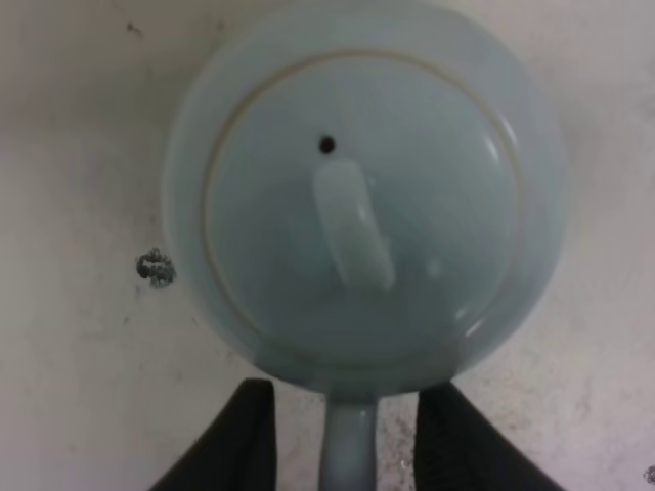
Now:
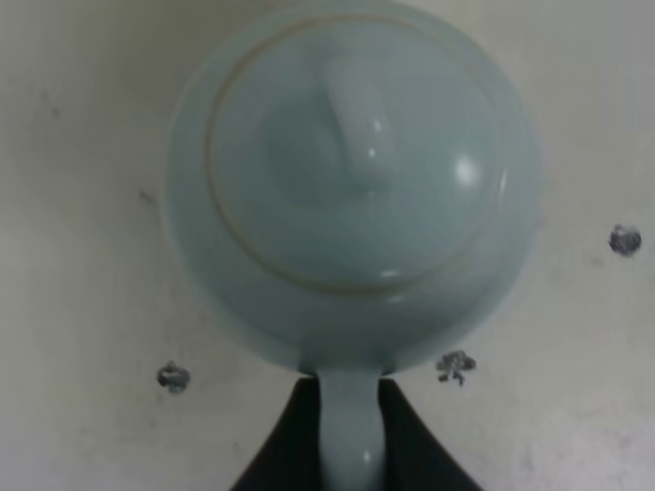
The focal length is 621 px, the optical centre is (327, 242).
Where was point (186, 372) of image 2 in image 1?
[172, 266]
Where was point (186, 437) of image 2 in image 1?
[171, 343]
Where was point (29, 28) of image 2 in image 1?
out of view
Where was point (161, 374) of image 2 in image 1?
[142, 263]
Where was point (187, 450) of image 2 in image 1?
[171, 359]
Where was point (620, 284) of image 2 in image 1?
out of view
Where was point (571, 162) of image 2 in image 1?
out of view
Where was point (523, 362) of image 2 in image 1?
[601, 288]
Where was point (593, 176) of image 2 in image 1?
out of view
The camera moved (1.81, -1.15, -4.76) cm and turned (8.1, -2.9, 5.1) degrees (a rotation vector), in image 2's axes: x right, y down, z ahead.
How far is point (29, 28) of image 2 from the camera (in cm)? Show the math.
Same point in image 1: out of view, so can't triangulate
Depth by eye ≈ 22.0 cm
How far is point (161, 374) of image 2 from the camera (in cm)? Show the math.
Same point in image 1: (142, 263)
Lens distortion: small
Corrected for the turn = (142, 263) rotated by (-8.1, 2.9, -5.1) degrees = (179, 366)
Parallax in x = 179 - 161 = 18 px
Pixels from centre = 179 - 327 = -148 px
Depth = (focal length * move right - pixels from centre * move ahead) / parallax = (621 * 1.81 - (-148) * (-4.76)) / 18 = (1124.01 - 704.48) / 18 = 419.53 / 18 = 23.3 cm
